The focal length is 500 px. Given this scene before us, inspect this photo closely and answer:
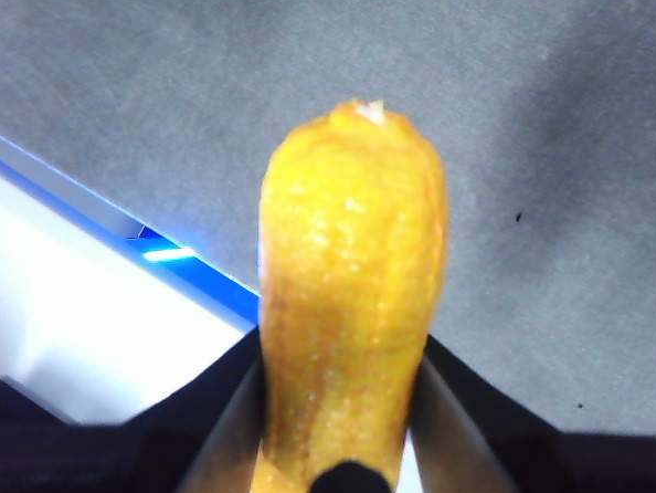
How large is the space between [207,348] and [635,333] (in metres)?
0.275

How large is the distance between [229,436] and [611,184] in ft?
0.928

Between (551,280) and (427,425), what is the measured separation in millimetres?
233

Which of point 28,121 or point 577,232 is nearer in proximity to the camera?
point 577,232

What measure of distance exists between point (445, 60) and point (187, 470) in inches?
11.01

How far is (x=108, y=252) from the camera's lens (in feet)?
1.146

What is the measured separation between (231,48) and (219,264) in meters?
0.138

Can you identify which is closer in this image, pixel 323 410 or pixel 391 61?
pixel 323 410

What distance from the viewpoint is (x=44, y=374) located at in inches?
14.40

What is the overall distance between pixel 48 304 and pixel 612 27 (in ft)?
1.322

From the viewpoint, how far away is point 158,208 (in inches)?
13.20

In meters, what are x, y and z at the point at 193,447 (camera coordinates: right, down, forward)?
(-0.020, 0.029, 0.075)

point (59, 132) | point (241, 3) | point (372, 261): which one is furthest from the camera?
point (59, 132)

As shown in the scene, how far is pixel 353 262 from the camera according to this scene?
0.089m

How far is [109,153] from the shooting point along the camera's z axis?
1.097 feet

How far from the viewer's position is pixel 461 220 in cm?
30.8

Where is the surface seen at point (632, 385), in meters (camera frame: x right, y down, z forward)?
(0.190, 0.087, 0.308)

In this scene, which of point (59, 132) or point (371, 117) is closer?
point (371, 117)

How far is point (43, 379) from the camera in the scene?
366mm

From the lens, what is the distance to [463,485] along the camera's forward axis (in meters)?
0.087

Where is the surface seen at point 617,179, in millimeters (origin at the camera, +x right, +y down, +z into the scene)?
(172, -40, 291)

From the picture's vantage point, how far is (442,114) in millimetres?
300

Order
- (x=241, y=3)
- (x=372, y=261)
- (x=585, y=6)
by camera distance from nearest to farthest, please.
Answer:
(x=372, y=261), (x=585, y=6), (x=241, y=3)
